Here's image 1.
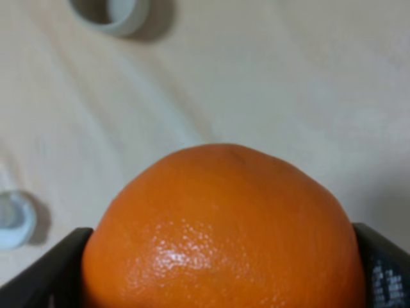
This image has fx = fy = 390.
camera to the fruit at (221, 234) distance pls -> 0.079 meters
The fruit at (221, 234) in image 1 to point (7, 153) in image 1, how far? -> 0.317 meters
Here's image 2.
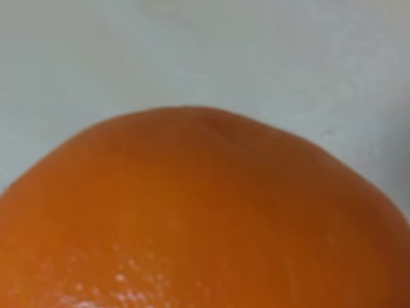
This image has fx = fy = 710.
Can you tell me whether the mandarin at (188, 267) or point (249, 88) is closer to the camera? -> the mandarin at (188, 267)
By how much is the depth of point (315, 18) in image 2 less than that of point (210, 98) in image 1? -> 0.066 meters
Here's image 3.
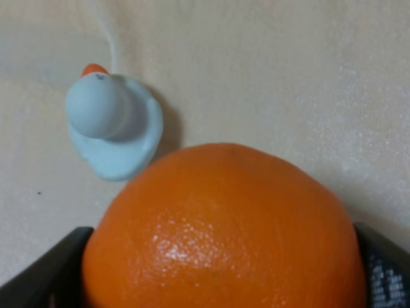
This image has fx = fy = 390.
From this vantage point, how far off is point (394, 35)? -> 0.182 meters
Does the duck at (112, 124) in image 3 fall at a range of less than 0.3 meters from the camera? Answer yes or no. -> yes
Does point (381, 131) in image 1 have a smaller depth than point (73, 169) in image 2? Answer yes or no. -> no
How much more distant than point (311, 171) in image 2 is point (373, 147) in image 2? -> 0.169 meters
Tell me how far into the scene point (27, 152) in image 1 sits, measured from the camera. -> 0.340 meters
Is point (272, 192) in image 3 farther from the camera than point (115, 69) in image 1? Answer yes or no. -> no
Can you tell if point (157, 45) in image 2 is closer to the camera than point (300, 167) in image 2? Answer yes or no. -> no
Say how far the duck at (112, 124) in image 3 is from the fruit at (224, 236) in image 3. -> 0.106 meters
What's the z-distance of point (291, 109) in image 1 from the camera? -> 0.313 meters
